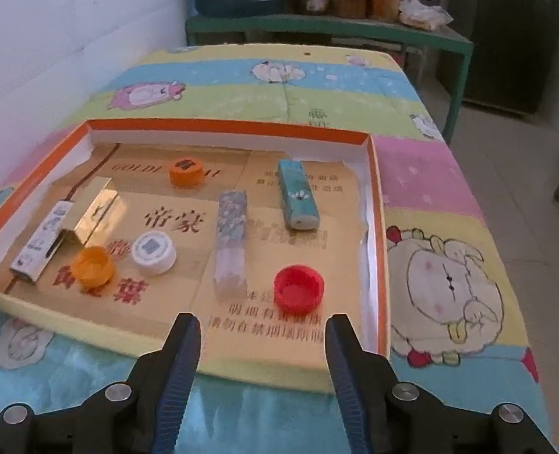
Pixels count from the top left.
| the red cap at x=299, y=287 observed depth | 22.2 cm |
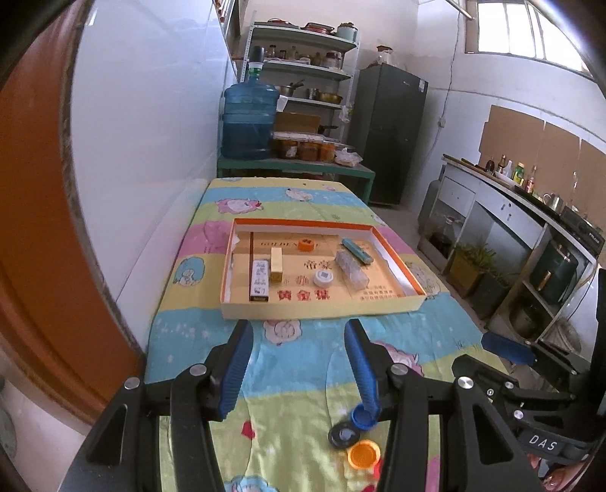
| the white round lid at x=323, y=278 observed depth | 35.3 cm |
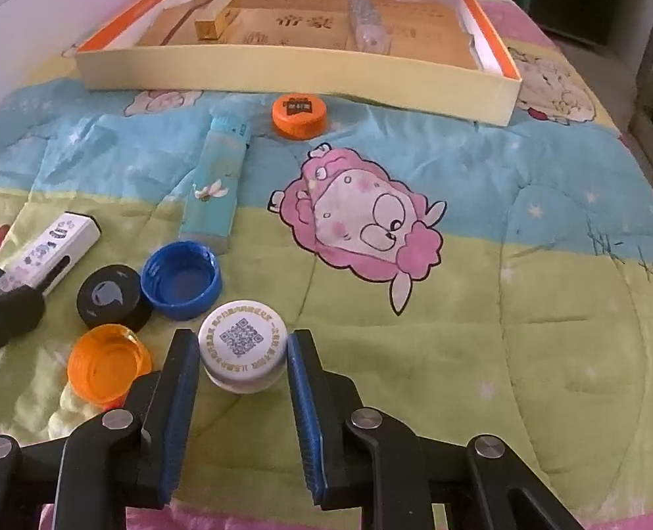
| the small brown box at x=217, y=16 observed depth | 26.8 cm |
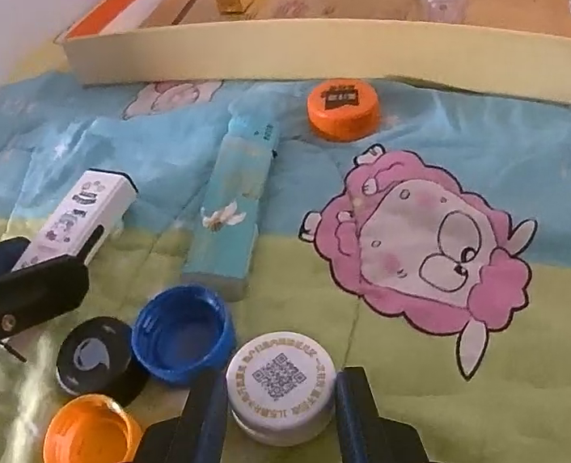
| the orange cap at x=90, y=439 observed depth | 13.1 cm |
